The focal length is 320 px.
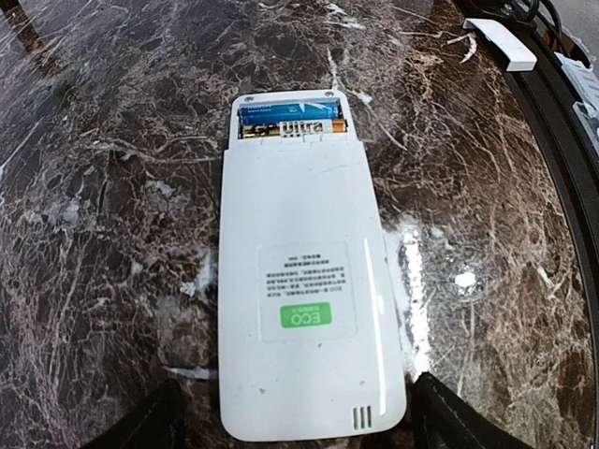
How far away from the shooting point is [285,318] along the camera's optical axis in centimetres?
9.1

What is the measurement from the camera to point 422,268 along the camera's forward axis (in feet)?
0.38

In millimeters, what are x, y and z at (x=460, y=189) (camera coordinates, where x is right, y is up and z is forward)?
(75, 16, 129)

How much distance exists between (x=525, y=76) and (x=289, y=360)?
0.761ft

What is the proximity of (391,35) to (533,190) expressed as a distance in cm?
13.3

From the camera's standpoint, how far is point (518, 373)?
9.3 centimetres

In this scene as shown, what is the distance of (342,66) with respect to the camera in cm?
16.5

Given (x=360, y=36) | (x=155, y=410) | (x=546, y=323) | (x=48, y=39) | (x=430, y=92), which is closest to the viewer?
(x=155, y=410)

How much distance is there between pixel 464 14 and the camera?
20.2 centimetres

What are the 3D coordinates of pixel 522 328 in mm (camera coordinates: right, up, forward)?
(92, -41, 101)

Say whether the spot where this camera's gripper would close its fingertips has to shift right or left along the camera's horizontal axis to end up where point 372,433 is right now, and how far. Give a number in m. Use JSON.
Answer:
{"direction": "right", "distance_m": 0.024}

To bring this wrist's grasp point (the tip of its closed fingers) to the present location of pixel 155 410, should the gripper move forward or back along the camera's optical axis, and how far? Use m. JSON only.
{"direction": "back", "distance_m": 0.020}

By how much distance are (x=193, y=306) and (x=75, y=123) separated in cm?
14.0

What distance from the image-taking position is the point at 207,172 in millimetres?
136

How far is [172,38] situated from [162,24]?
1.22 inches

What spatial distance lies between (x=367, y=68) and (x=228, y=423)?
0.18 m

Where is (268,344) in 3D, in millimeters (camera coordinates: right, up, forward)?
(-7, -34, 88)

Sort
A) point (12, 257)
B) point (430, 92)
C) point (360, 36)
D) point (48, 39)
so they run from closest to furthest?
point (12, 257) → point (430, 92) → point (360, 36) → point (48, 39)

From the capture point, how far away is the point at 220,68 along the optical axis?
16.9cm

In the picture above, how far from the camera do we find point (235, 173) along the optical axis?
114mm

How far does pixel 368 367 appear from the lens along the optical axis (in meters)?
0.08

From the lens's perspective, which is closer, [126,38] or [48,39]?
[126,38]

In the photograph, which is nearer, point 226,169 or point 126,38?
point 226,169

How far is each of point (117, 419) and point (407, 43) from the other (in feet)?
0.82

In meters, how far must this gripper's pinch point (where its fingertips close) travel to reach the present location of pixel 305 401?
0.01

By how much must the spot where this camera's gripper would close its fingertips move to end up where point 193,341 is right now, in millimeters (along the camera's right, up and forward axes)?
(-37, 13, 13)

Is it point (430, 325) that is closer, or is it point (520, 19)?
point (430, 325)
